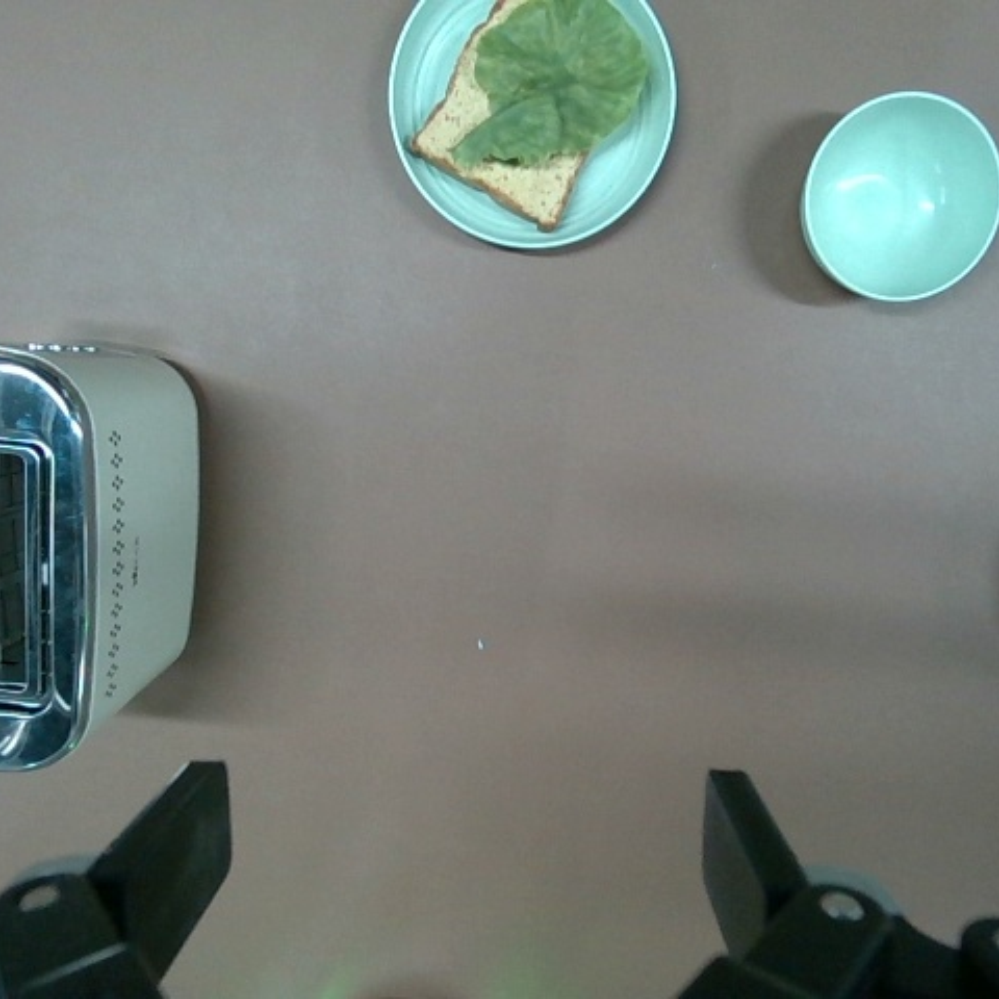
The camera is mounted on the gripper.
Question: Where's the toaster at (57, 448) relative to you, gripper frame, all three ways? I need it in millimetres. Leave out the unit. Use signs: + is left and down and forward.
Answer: [243, -71, 282]

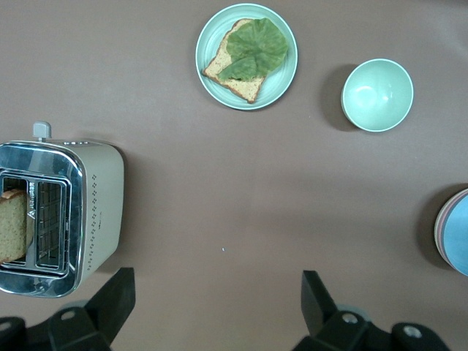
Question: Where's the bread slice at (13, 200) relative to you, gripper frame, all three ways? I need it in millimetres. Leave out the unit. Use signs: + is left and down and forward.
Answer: [327, -6, 261]

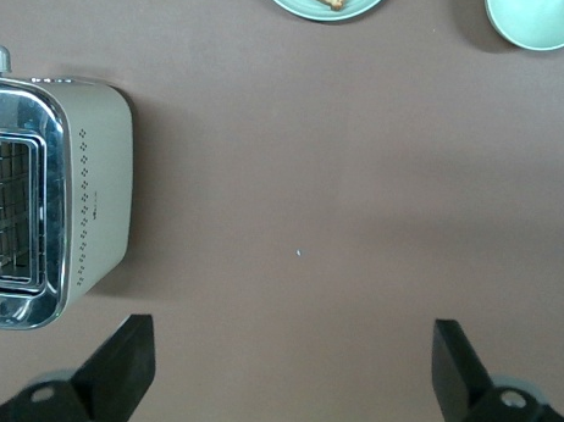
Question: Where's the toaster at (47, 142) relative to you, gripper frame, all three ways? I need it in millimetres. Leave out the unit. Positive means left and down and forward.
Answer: [249, -60, 280]

